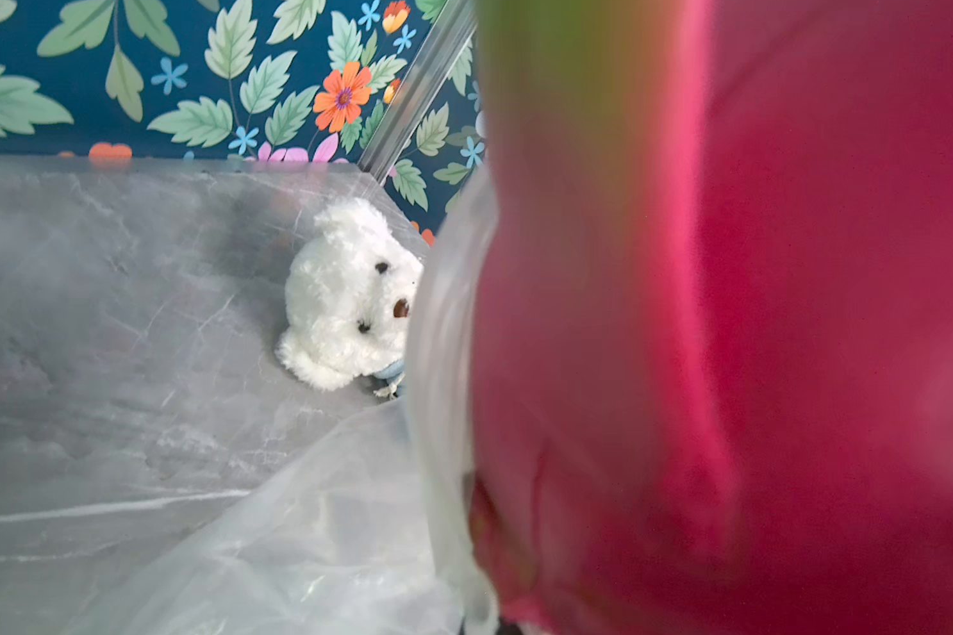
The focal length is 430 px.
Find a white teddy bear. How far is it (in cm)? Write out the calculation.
Pixel: (350, 288)
Endpoints: (286, 284), (410, 306)
Apparent span = sqrt((410 - 286)^2 + (306 - 284)^2) = 126 px
Real span ≈ 9.5 cm
Depth = focal length * real span / apparent span = 430 * 9.5 / 126 = 32.4 cm
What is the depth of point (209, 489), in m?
0.269
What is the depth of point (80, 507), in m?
0.224
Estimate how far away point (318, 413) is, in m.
0.348
